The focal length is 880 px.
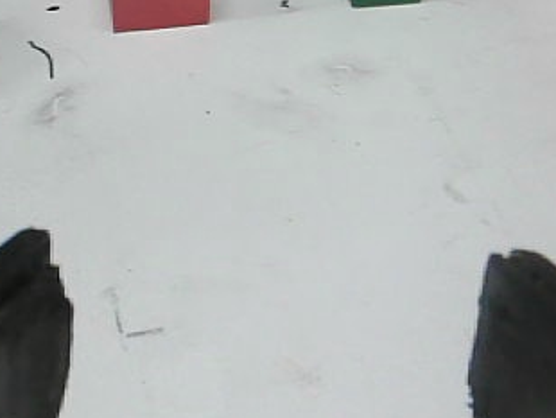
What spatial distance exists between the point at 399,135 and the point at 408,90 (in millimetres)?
37

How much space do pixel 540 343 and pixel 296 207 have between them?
36.3cm

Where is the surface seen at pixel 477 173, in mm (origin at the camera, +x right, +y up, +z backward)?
(110, 20, -486)

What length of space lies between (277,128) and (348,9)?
0.115 meters

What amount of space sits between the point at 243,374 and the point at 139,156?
136mm

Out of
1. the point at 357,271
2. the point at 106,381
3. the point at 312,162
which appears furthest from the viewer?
the point at 312,162

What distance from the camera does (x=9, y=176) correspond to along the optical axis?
1.506 feet

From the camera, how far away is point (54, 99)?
1.618 ft

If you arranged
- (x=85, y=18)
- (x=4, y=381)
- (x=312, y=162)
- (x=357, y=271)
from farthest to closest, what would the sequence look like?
(x=85, y=18) > (x=312, y=162) > (x=357, y=271) > (x=4, y=381)

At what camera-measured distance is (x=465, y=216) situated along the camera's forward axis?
466 mm

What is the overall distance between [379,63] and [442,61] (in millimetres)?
40

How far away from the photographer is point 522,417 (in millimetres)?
104

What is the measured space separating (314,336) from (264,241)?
56mm

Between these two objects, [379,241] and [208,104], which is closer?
[379,241]

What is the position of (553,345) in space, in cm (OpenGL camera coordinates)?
(2.9, -1.4, -9.7)

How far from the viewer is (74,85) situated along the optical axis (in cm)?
50.1

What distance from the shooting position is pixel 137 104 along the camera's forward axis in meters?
0.495

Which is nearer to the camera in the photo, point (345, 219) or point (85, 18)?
point (345, 219)

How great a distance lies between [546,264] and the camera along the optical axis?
10.5 cm

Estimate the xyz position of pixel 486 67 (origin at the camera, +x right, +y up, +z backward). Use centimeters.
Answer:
(12.9, 8.7, -53.6)

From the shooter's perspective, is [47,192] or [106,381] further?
[47,192]

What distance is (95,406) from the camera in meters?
0.391

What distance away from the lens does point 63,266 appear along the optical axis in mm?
429
